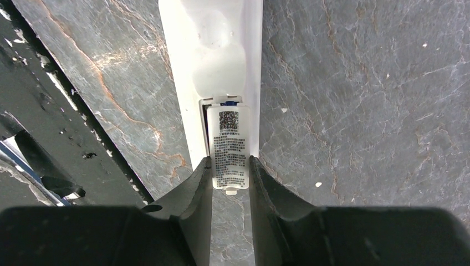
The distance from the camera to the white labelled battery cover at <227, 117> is 13.4 cm.
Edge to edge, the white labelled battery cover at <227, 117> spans 2.3 cm.
